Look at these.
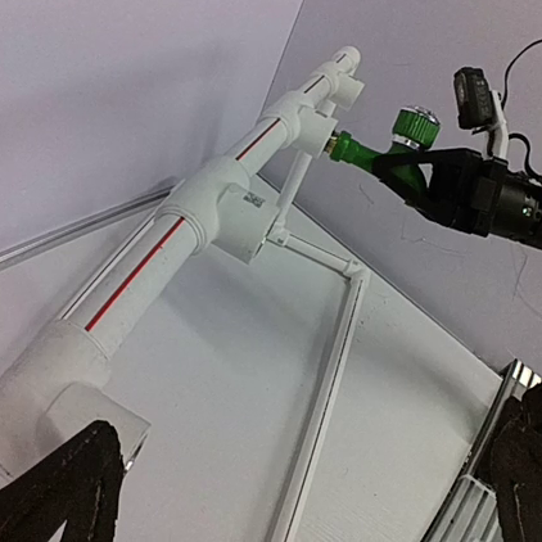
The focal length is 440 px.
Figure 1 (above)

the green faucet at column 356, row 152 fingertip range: 0.291m
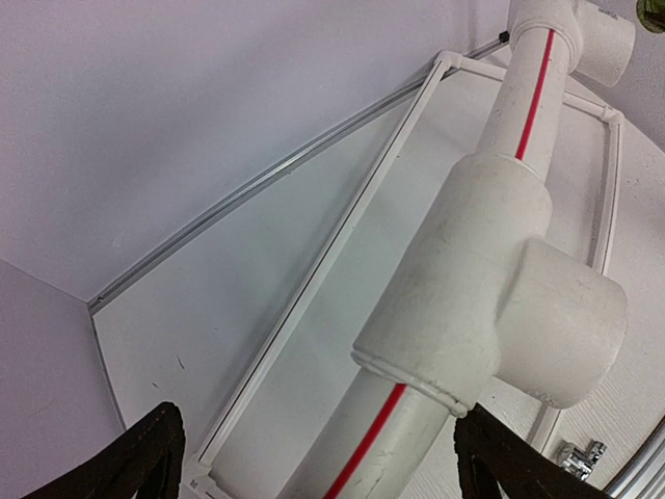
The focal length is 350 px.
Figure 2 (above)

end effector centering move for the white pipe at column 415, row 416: right 0.020m / up 0.024m
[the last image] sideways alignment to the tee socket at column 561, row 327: right 0.051m
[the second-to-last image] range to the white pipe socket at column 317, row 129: 0.353m
